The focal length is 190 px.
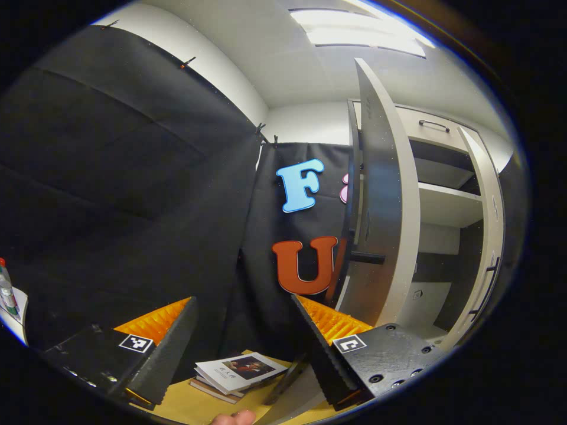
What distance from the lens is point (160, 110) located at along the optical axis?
458 millimetres

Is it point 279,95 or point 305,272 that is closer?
point 305,272

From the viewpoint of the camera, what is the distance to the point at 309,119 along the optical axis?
1.740 m

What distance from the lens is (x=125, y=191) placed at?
41.9 centimetres

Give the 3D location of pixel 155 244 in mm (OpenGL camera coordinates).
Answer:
(-427, -125, -520)

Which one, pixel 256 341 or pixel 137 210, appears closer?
pixel 137 210

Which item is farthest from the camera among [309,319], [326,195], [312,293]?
[326,195]

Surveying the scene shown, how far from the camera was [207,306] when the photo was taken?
0.714 m

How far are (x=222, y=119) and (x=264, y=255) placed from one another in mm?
777

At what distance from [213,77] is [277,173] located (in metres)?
1.102

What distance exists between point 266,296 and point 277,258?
22.5 centimetres

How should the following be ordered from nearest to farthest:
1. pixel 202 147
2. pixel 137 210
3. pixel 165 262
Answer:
pixel 137 210 < pixel 165 262 < pixel 202 147

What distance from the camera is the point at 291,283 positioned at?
841 mm

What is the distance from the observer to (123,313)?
15.14 inches

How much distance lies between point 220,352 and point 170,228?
0.860 metres

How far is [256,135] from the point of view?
104.0cm

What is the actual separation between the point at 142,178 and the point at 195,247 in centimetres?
36.4

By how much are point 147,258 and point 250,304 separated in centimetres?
57.7

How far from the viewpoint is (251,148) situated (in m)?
1.004

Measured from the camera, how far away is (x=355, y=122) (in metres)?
0.415

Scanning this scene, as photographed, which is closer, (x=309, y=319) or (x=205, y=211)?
(x=309, y=319)

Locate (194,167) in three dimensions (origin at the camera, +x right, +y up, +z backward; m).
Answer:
(-0.341, 0.201, -0.655)

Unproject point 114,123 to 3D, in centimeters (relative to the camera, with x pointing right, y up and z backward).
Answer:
(-47.1, 31.2, -32.3)
